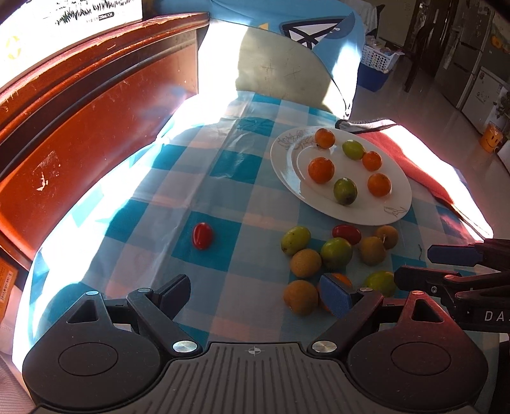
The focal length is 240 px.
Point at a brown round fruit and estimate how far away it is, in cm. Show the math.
Position in the image: (300, 294)
Opposite edges: (290, 308), (313, 285)
Size in pixels = sqrt((313 - 290)^2 + (308 - 285)^2) = 33 px
Actual size: about 2.6 cm
Distance = focal length * actual size / size in pixels = 240 * 2.6 / 33 = 18.9 cm
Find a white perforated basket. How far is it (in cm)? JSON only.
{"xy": [374, 59], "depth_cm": 123.5}
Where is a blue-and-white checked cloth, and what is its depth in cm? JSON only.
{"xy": [124, 238], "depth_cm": 22.1}
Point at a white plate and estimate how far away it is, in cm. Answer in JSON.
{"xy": [295, 148], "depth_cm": 31.9}
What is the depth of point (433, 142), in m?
1.167
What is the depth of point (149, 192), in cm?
26.0
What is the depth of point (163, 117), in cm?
35.0
